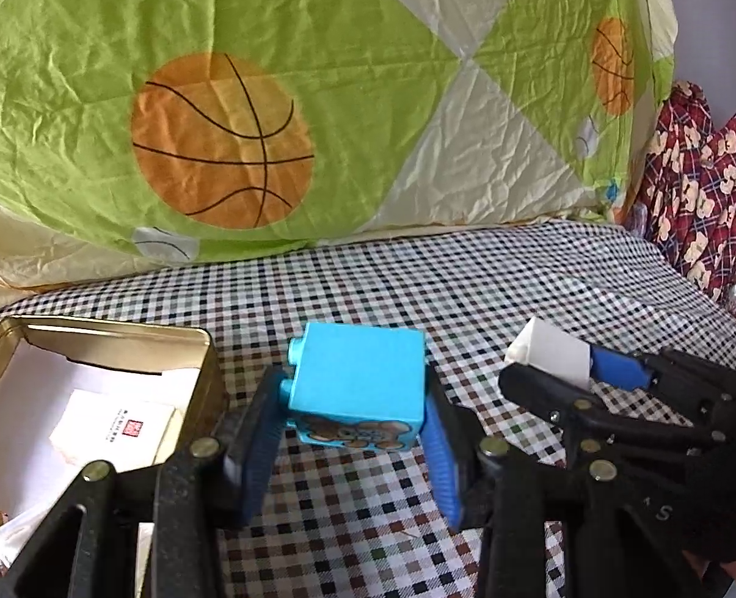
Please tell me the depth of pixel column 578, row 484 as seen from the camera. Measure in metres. about 0.068 metres
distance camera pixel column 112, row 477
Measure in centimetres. about 6.2 centimetres
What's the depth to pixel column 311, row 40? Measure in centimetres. about 24.8 centimetres
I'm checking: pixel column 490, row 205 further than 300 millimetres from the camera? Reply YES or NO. YES
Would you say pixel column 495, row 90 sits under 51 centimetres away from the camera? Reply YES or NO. YES
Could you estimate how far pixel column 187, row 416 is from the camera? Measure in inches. about 6.1 inches
